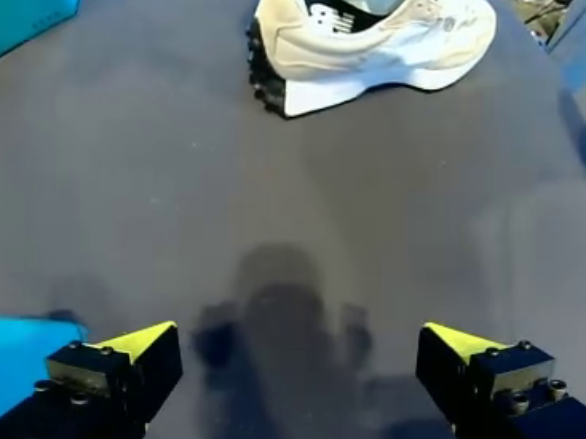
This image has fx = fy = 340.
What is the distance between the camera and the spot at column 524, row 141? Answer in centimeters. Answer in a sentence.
The spot at column 524, row 141 is at a depth of 30.3 centimeters.

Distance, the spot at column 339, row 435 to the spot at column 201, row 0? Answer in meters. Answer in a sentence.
Measured in 3D, the distance from the spot at column 339, row 435 to the spot at column 201, row 0 is 0.479 meters.

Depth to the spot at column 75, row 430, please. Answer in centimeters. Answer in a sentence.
The distance between the lens and the spot at column 75, row 430 is 4.6 centimeters.

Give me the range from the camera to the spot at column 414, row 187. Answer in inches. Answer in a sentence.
The z-distance from the camera to the spot at column 414, row 187 is 11.2 inches.

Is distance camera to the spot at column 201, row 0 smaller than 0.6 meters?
Yes

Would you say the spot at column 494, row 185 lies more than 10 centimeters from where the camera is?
Yes

